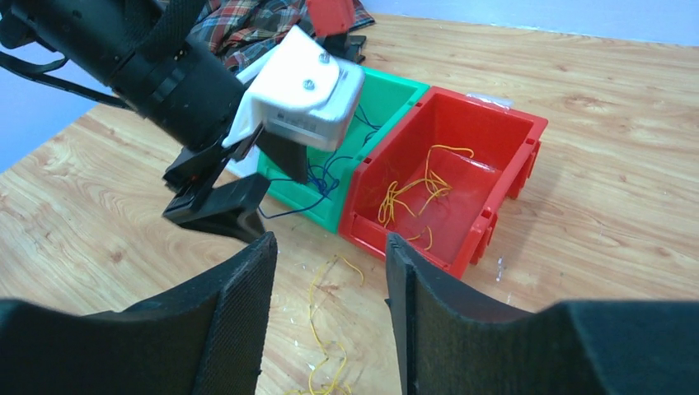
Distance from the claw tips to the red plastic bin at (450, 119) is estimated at 27.5 cm.
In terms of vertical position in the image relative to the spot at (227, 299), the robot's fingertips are further up.
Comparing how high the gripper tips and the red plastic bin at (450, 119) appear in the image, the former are lower.
